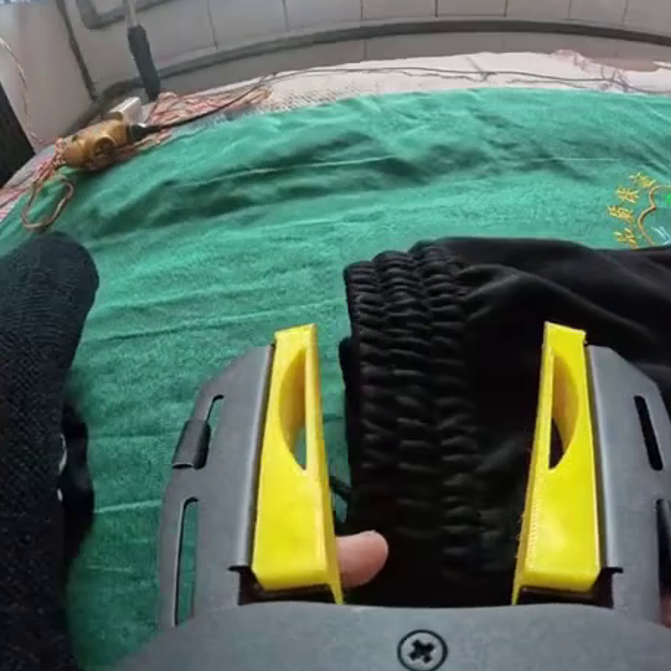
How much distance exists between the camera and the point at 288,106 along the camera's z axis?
1.874 feet

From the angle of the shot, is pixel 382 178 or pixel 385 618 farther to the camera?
pixel 382 178

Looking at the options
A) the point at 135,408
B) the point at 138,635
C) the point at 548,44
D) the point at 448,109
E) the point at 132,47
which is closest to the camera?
the point at 138,635

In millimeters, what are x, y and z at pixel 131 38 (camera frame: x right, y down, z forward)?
(-575, -744, 864)

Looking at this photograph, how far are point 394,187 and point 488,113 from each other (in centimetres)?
17.6

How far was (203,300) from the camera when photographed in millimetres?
353

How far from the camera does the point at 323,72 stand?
662 millimetres

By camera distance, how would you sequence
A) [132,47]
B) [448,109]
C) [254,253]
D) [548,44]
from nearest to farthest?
1. [254,253]
2. [448,109]
3. [132,47]
4. [548,44]

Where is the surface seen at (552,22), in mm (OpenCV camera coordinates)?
(676, -1092, 1036)

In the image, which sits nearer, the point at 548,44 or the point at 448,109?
the point at 448,109

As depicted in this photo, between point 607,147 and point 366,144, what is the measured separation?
0.957 ft

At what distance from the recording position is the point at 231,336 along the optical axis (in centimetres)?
32.1

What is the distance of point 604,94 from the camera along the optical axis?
46.4cm

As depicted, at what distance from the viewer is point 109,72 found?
3.936ft

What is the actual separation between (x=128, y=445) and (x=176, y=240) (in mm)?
231

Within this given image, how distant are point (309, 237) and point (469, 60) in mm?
539

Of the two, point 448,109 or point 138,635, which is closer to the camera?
point 138,635

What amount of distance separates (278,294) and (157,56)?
1.341 meters

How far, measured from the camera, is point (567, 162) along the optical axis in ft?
1.282

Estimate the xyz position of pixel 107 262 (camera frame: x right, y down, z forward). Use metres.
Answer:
(-0.259, -0.079, 0.434)

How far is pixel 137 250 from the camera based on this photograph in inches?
17.20

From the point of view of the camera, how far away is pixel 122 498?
0.262 meters

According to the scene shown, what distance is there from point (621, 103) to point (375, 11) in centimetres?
97.6
